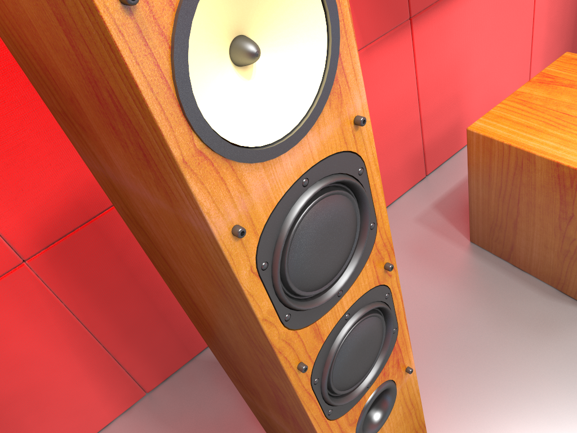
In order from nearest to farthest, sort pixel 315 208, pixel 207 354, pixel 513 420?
1. pixel 315 208
2. pixel 513 420
3. pixel 207 354

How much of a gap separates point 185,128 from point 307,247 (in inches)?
7.2

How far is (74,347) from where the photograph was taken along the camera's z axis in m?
1.04

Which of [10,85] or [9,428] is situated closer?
[10,85]

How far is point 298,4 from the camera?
0.39 meters

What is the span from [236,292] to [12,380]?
776 millimetres

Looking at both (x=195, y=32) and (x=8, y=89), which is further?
(x=8, y=89)

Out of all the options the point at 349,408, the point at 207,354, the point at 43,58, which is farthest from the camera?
the point at 207,354

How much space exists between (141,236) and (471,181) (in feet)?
2.75

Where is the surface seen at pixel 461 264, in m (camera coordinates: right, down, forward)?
(0.44, 0.12, 1.26)

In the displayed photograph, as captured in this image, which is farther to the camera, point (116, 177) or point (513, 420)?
point (513, 420)

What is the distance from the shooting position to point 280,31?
396 mm

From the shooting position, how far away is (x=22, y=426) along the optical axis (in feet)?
3.45

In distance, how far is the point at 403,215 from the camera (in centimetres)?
144

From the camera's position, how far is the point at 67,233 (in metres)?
0.93

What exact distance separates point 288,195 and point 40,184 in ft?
1.96

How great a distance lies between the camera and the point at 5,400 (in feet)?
3.28

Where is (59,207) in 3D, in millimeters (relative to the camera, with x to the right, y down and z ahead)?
(-410, -17, 895)

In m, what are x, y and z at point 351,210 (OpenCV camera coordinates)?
(0.07, -0.01, 0.51)

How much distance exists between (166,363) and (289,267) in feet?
2.83

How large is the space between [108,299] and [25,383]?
0.23 meters

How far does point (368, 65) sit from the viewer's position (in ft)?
3.90

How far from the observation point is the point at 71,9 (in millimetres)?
298
